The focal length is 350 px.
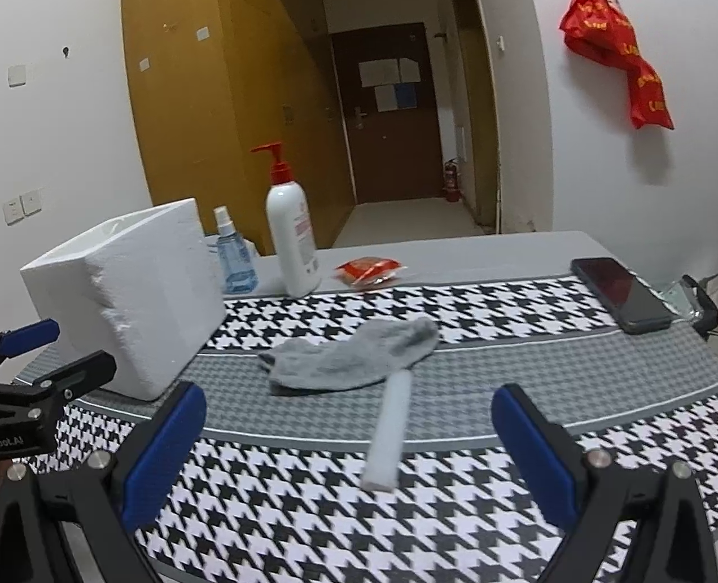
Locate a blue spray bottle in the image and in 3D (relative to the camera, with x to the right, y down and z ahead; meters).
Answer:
(233, 262), at (-0.182, -0.042, 0.482)

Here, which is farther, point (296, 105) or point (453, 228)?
point (453, 228)

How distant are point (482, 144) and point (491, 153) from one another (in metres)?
0.10

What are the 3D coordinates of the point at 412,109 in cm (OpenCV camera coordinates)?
(60.0, -199.4, 340.7)

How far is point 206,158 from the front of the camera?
1.40 metres

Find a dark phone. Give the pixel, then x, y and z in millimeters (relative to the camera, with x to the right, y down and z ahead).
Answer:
(620, 293), at (309, 4, 322)

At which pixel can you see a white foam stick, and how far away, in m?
[391, 429], 0.231 m

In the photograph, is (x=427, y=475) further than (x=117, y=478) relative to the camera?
Yes

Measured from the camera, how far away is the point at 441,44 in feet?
9.77

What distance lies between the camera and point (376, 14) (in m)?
2.90

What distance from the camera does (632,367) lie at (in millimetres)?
238

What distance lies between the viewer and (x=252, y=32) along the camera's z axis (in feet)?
4.52

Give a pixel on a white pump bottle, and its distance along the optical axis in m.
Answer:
(292,245), 0.421 m

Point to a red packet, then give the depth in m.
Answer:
(368, 268), 0.449 m

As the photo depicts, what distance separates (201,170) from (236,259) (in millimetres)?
1214

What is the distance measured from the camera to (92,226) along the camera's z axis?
114.1 centimetres

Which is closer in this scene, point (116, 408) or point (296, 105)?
point (116, 408)

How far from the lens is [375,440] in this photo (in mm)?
225

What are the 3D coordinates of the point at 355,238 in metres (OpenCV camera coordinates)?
(-0.026, -0.453, 2.940)

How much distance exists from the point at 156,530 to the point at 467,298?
384mm

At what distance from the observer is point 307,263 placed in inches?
17.61

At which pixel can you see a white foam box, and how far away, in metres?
(132, 296), 0.271 metres

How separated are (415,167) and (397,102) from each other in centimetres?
77.4
